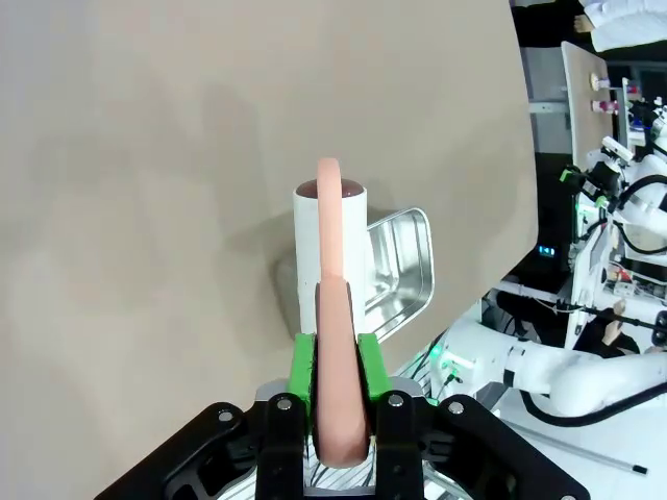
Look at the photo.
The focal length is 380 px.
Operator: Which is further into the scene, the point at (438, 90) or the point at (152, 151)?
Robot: point at (438, 90)
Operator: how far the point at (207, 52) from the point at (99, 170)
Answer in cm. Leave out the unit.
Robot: 13.7
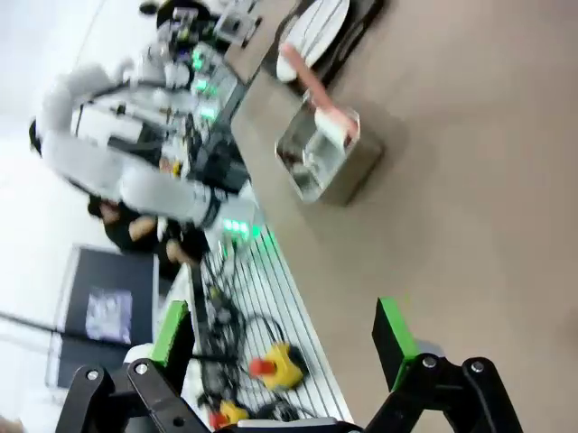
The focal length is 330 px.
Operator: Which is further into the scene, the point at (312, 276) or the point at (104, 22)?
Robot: point at (104, 22)
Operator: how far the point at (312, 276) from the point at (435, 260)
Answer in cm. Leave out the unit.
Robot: 19.0
